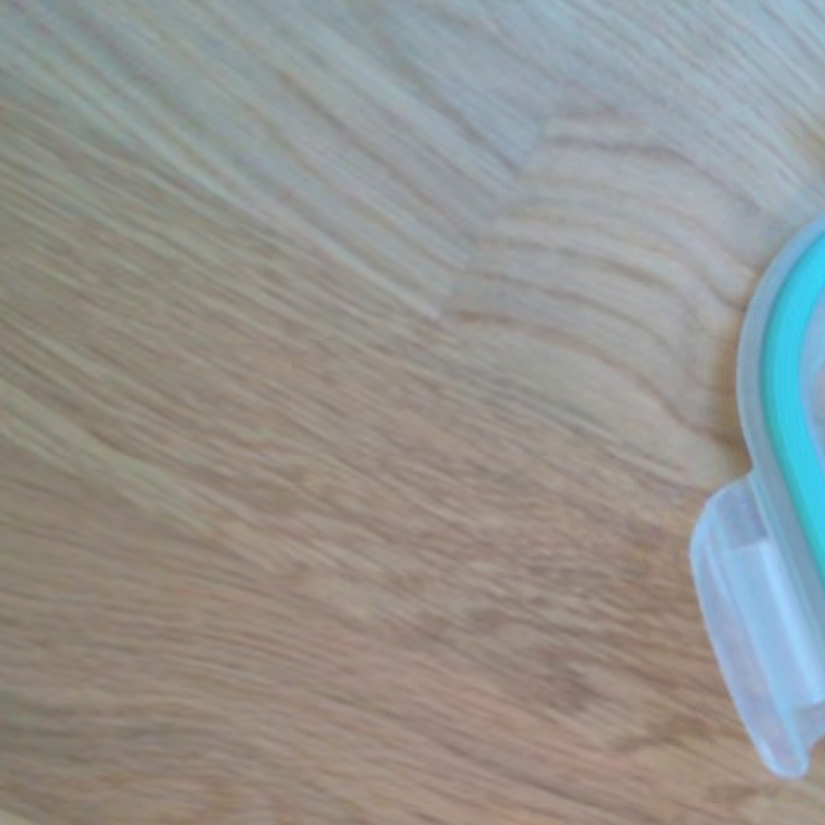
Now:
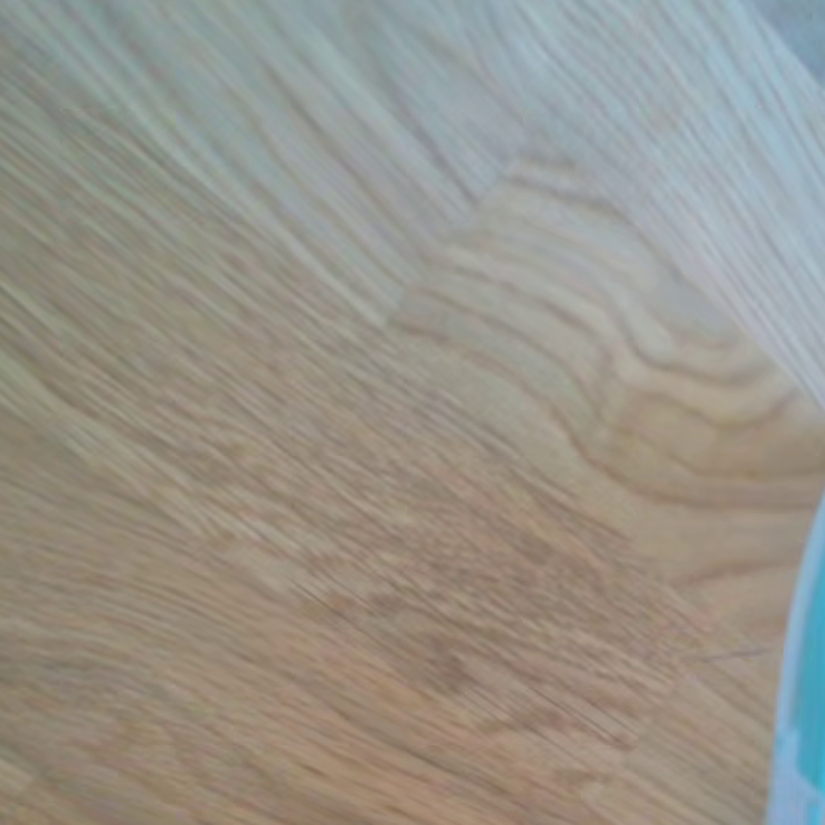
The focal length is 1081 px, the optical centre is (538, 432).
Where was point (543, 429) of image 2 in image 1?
[630, 406]
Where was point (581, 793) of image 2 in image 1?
[745, 811]
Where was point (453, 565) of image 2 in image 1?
[554, 568]
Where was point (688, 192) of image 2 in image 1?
[750, 122]
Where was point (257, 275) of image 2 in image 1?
[294, 284]
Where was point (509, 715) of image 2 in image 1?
[645, 730]
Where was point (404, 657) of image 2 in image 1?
[516, 677]
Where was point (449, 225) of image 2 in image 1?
[490, 199]
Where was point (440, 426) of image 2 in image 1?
[515, 417]
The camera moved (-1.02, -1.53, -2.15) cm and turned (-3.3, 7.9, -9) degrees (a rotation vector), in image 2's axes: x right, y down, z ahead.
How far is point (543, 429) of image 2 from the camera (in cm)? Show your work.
Same point in image 1: (630, 406)
Lens distortion: small
Corrected for the turn = (630, 406) rotated by (3.3, -7.9, 9) degrees = (489, 347)
Disparity in y = 347 - 429 = -82 px
Pixels from centre = 347 - 432 = -85 px
Depth = (focal length × move down - pixels from centre × move ahead) / disparity = (1081 × (-1.53) - (-85) × (-2.15)) / (-82) = (-1653.93 - 182.75) / (-82) = -1836.68 / (-82) = 22.4 cm
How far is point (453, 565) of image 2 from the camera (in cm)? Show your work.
Same point in image 1: (554, 568)
Lens distortion: small
Corrected for the turn = (554, 568) rotated by (3.3, -7.9, 9) degrees = (388, 495)
Disparity in y = 495 - 565 = -70 px
Pixels from centre = 495 - 432 = 63 px
Depth = (focal length × move down - pixels from centre × move ahead) / disparity = (1081 × (-1.53) - 63 × (-2.15)) / (-70) = (-1653.93 - (-135.45)) / (-70) = -1518.48 / (-70) = 21.7 cm
